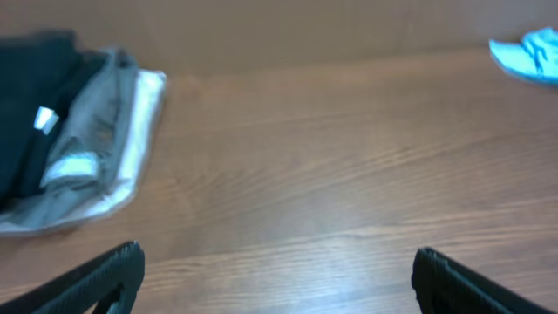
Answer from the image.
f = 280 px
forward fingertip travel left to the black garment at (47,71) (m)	0.28
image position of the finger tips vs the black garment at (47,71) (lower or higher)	lower
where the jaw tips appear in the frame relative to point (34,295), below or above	above
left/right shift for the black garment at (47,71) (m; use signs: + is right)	-0.28
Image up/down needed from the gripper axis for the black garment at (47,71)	up
